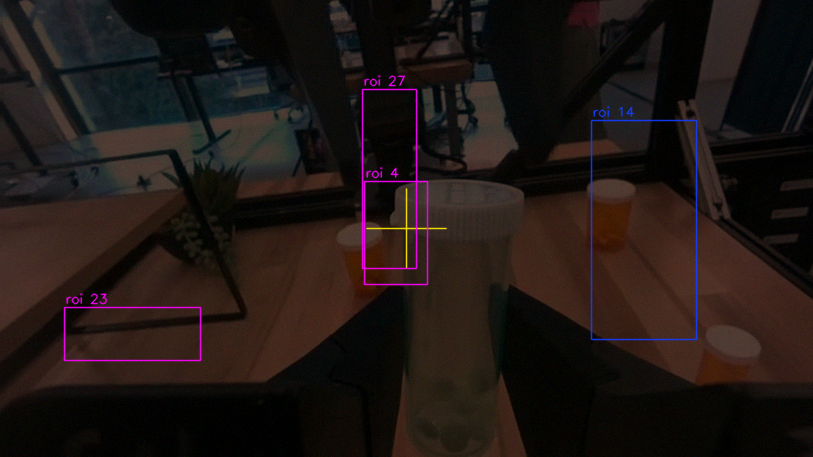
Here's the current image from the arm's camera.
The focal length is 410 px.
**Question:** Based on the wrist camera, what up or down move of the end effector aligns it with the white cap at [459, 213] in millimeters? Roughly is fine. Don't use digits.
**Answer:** up: thirty-three millimetres

